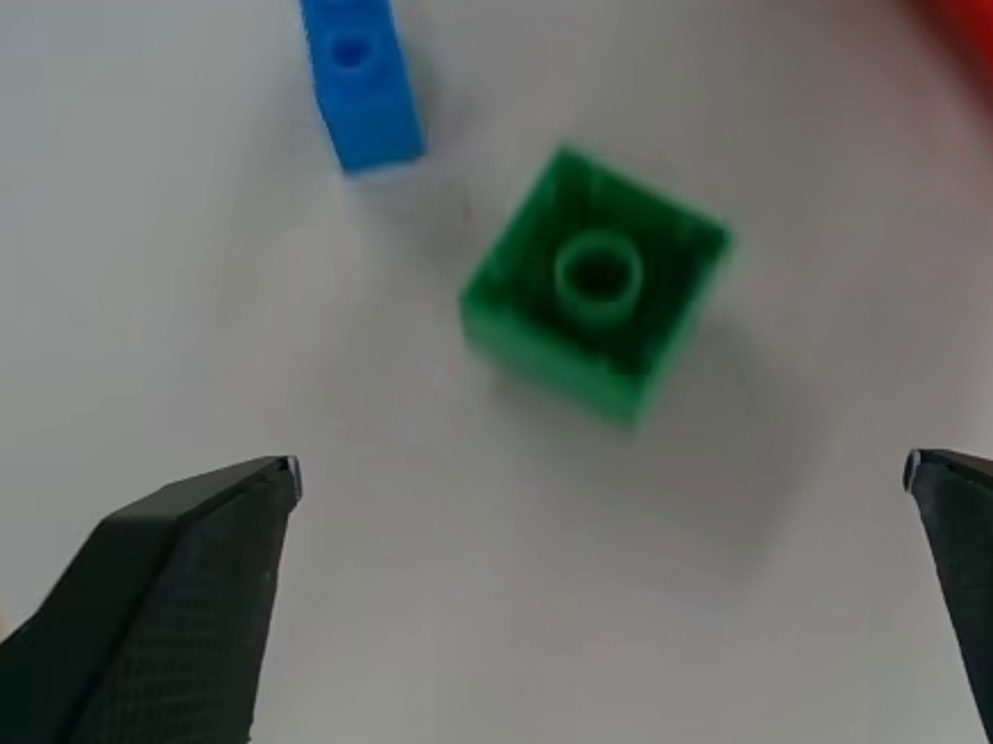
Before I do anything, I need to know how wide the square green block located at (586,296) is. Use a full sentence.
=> For the square green block located at (586,296), the width is 32 millimetres.
